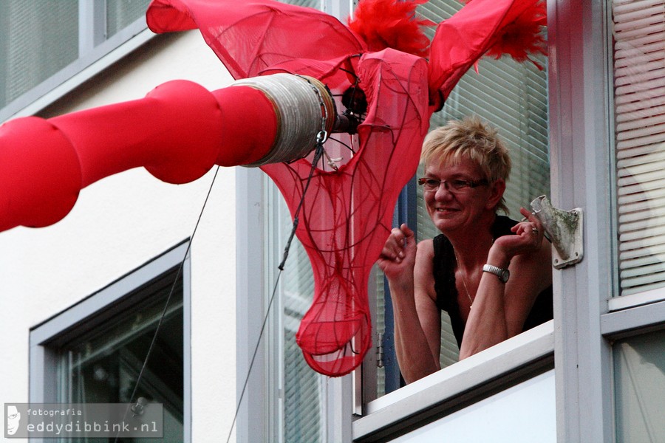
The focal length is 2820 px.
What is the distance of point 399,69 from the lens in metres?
8.31

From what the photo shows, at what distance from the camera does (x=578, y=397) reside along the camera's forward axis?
26.6ft

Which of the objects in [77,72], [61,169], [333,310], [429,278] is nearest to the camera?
[61,169]

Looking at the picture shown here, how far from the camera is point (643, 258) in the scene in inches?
318

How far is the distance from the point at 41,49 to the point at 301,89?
849 centimetres

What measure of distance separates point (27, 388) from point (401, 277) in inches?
232

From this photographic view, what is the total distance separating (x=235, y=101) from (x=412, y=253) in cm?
248

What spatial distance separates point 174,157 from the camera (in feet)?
22.5

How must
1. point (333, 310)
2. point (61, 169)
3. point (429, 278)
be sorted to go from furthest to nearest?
point (429, 278) → point (333, 310) → point (61, 169)

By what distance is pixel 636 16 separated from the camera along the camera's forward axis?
27.3ft

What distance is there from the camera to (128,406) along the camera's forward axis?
14062 mm

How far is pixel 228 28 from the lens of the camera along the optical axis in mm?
8687

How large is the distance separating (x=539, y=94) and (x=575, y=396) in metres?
2.69

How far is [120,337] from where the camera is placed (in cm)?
1459

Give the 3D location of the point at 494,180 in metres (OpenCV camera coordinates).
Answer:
(0.57, -0.14, 9.91)

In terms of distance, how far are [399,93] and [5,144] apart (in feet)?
7.43

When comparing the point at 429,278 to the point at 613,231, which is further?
the point at 429,278

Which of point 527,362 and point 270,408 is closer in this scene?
point 527,362

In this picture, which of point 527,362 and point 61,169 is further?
point 527,362

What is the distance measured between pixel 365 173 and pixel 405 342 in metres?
1.58

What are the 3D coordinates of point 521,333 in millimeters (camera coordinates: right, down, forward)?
(612, 363, 9133)

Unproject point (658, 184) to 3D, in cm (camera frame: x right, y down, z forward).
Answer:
(94, -11, 814)

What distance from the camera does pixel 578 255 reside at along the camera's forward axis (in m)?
8.25
